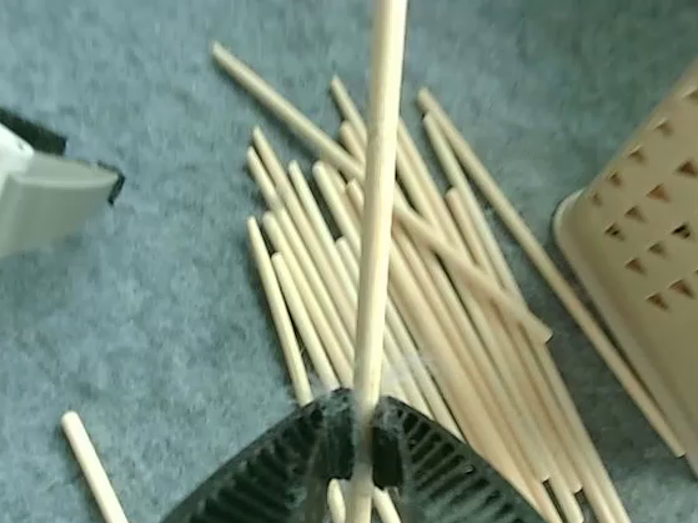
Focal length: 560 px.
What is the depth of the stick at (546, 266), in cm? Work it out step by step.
Actual size ≈ 19.5 cm
Edges: (420, 92), (682, 454)
Size in pixels = √((682 - 420)² + (454 - 92)²) = 447 px
Distance = focal length × actual size / size in pixels = 560 × 19.5 / 447 = 24.4 cm
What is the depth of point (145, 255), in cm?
22.7
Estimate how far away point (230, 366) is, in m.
0.219
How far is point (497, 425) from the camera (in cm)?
22.3
